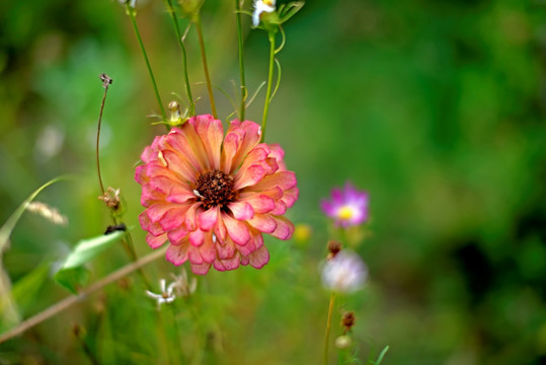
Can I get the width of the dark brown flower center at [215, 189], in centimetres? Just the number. 1.8
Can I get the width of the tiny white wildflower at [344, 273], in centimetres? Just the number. 2.4
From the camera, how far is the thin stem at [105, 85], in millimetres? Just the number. 314
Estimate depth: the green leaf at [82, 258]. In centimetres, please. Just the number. 35.1
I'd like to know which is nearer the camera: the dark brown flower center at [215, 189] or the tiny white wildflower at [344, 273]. dark brown flower center
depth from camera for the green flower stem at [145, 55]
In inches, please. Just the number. 12.3
